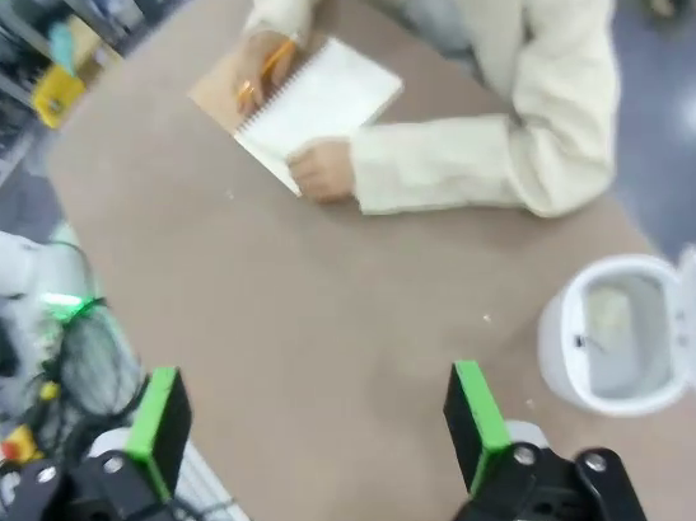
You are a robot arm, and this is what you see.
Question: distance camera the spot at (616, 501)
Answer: 73 millimeters

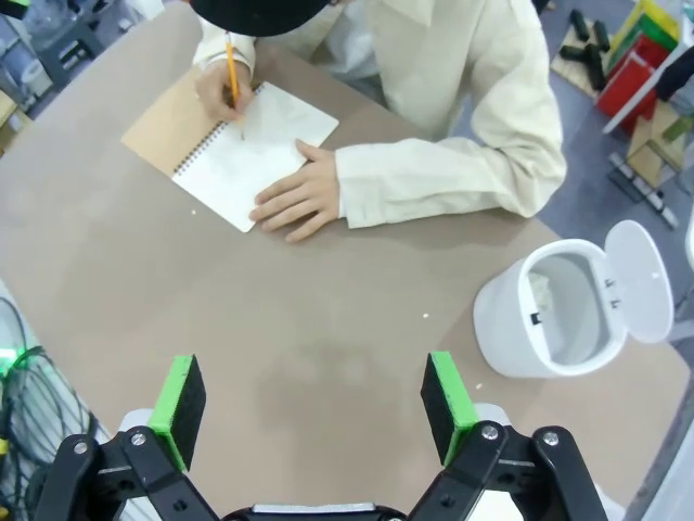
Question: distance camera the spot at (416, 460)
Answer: 426 millimeters

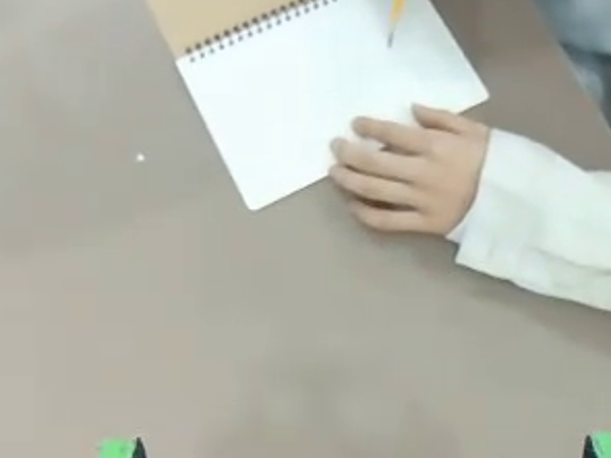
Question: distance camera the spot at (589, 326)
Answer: 526 millimeters

